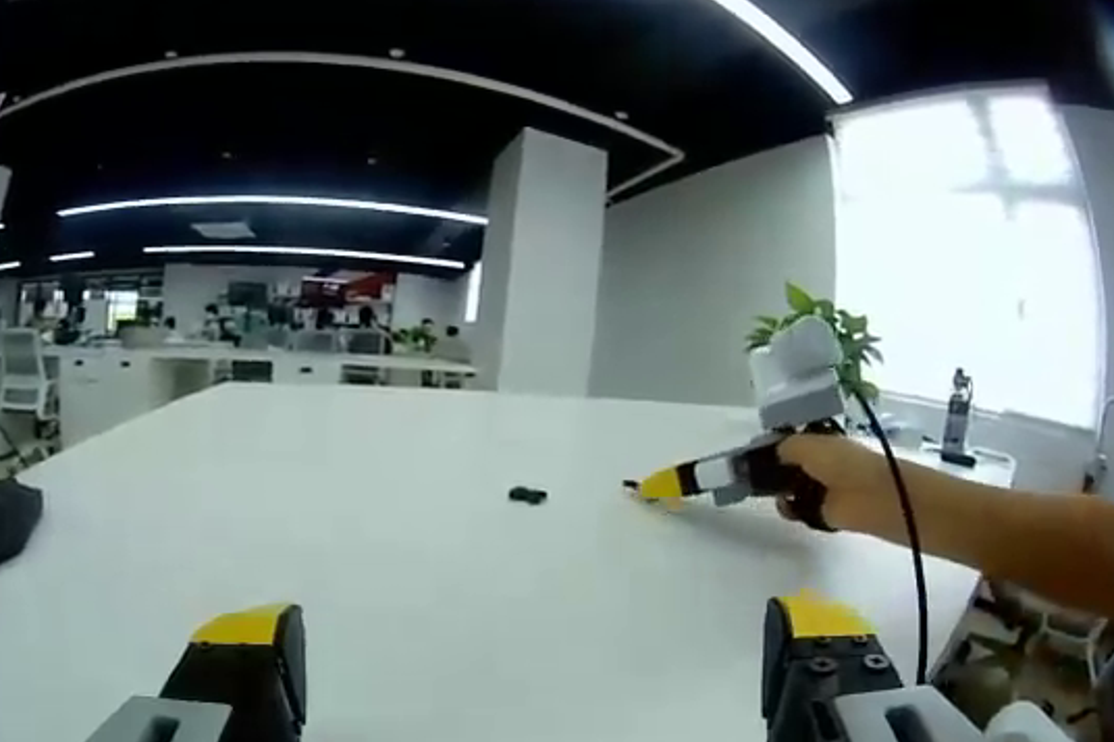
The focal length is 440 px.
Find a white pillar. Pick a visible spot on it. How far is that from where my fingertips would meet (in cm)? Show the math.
Where the fingertips would meet: pixel (510, 572), depth: about 12.4 cm
White pillar: pixel (549, 181), depth: about 297.9 cm
Forward = object depth - fingertip depth = 297.9 - 12.4 = 285.5 cm
Right of the fingertips: about 22.7 cm
Down from the fingertips: about -168.9 cm
Distance = sqrt(forward^2 + right^2 + down^2) = sqrt(285.5^2 + 22.7^2 + (-168.9)^2) = 332.5 cm
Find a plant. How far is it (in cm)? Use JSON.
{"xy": [849, 327], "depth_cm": 82.5}
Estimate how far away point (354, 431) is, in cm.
51.5
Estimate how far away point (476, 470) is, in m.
0.42
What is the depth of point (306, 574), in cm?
19.5
